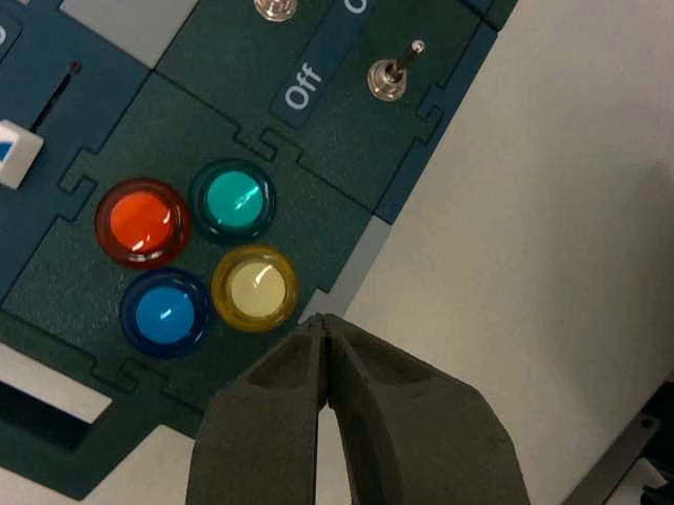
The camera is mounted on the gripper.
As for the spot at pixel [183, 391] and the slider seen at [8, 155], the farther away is the spot at pixel [183, 391].
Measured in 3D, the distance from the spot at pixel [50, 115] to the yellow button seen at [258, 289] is 9 centimetres.
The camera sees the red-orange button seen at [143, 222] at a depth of 15 centimetres.
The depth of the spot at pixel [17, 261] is 15 centimetres.
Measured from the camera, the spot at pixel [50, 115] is 15 centimetres away.
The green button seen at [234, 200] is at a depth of 16 centimetres.
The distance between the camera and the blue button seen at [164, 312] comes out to 15 centimetres.
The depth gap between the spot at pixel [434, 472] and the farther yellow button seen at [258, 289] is 9 centimetres.
